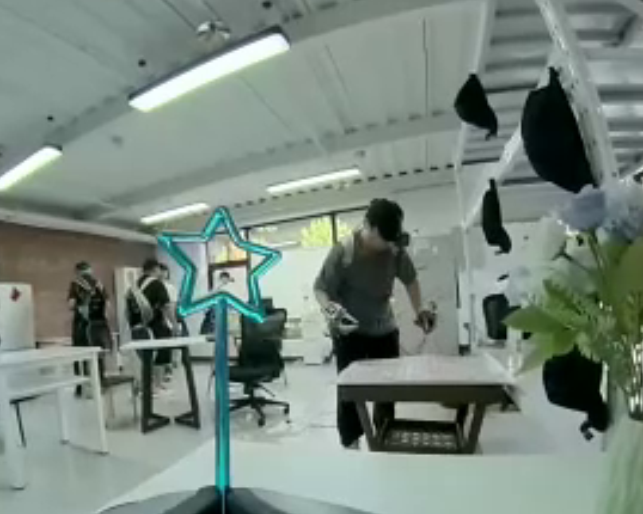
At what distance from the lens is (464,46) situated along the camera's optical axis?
10.253 feet

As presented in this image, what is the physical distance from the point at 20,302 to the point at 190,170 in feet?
10.221

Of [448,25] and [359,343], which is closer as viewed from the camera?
[359,343]

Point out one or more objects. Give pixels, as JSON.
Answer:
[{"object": "thin teal star stick", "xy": [218, 481]}]

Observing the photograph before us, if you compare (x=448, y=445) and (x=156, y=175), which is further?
(x=156, y=175)

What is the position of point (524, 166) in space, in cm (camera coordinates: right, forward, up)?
(83.7, 148.5, 37.8)

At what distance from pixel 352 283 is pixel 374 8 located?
6.136 ft

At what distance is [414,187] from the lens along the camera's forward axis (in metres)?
5.779

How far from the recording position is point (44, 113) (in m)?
2.804

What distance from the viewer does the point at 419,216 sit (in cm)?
575.4

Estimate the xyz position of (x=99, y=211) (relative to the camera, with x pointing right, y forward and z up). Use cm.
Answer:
(-347.6, 508.6, 83.1)

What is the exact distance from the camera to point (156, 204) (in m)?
5.207

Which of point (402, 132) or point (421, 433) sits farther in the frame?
point (402, 132)

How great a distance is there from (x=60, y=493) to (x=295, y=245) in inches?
175.83

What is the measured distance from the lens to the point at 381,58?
323.2 cm

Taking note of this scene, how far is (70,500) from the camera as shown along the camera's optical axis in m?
1.432

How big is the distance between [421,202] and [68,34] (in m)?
5.008

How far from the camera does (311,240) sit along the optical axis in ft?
17.934
